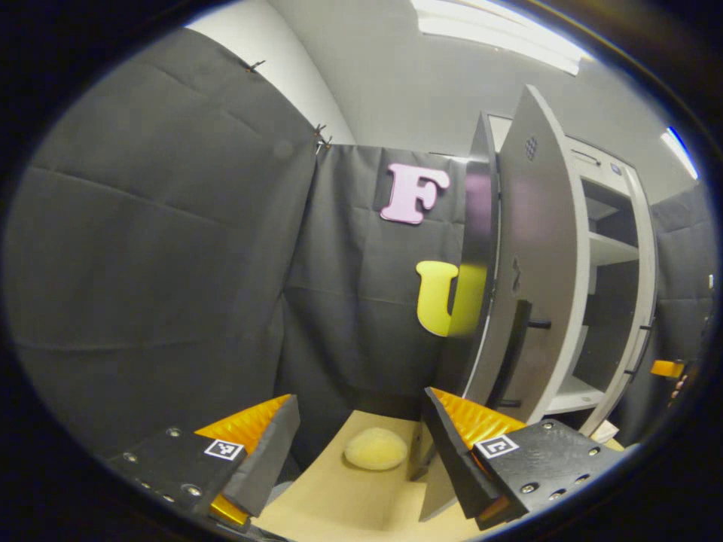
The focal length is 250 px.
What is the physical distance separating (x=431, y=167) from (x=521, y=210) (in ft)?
2.913

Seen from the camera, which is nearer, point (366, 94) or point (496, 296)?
point (496, 296)

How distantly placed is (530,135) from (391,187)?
2.763 ft

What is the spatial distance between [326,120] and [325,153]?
114.5 cm

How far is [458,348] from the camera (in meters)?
0.509

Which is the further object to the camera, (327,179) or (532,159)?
(327,179)

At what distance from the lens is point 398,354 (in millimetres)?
883

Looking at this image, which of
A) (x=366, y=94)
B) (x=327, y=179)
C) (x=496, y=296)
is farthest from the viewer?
(x=366, y=94)

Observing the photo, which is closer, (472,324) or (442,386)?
(472,324)

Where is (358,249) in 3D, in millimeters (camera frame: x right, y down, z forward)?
(-14, -100, 978)

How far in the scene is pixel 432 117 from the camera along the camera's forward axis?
6.354 feet

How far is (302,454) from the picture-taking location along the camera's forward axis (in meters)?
0.782

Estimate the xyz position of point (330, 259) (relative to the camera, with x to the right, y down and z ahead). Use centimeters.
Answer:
(-12.3, -5.4, 96.6)

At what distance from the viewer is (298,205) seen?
0.991 meters

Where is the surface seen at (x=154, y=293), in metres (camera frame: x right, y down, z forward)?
(-0.497, 0.058, 0.415)

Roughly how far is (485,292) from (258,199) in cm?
76.2

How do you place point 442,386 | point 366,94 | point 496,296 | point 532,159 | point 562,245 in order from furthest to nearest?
1. point 366,94
2. point 442,386
3. point 496,296
4. point 532,159
5. point 562,245

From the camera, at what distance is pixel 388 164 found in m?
1.069

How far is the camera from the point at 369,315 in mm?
918

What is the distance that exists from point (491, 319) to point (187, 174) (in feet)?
2.646

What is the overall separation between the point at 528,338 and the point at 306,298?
81.1 cm

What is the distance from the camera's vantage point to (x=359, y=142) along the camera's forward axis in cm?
270.2

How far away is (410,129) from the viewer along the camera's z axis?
2240 millimetres
